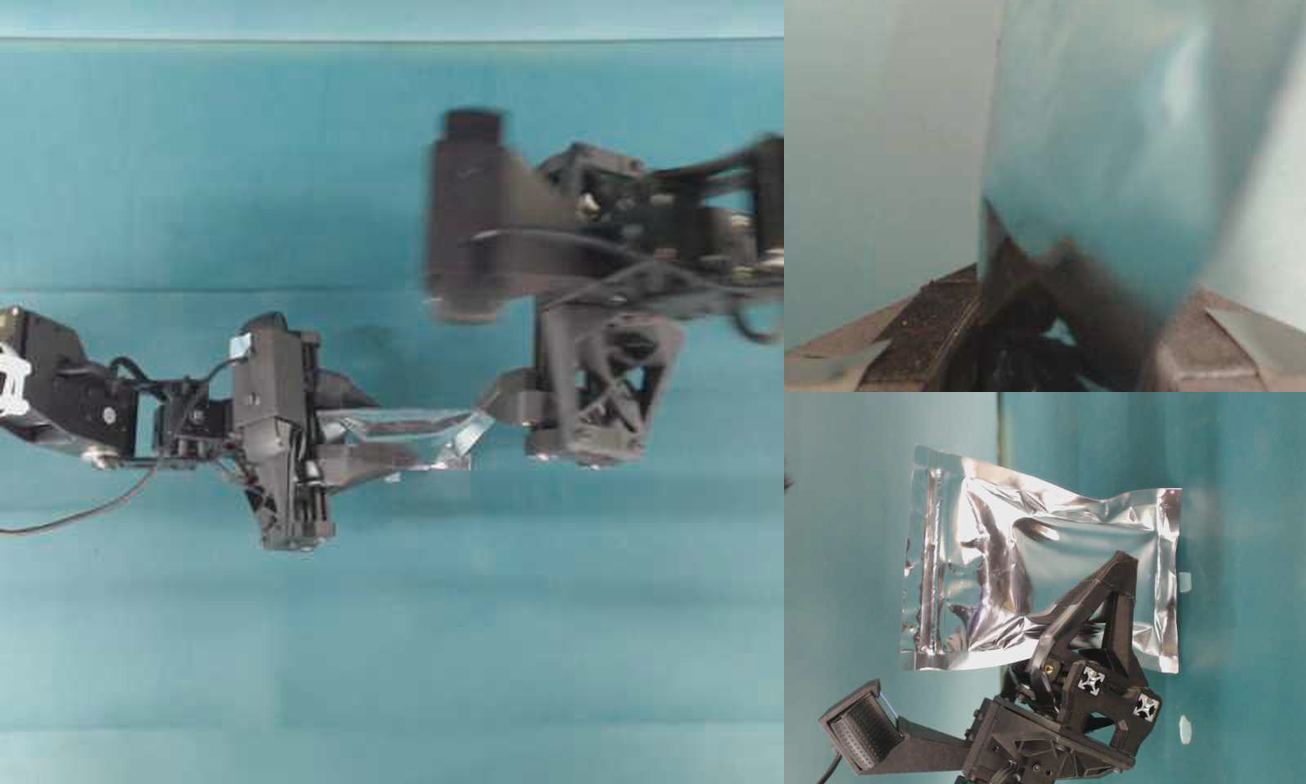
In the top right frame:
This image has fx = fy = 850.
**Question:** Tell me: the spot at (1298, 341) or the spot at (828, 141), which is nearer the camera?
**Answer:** the spot at (1298, 341)

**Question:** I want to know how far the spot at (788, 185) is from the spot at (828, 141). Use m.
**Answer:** 0.013 m

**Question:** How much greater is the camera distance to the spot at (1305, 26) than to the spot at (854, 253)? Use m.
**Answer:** 0.042 m

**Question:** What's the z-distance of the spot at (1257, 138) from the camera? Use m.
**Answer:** 0.195 m

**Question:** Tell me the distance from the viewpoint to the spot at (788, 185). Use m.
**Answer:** 0.177 m

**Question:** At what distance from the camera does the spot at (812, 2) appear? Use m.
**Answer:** 0.203 m

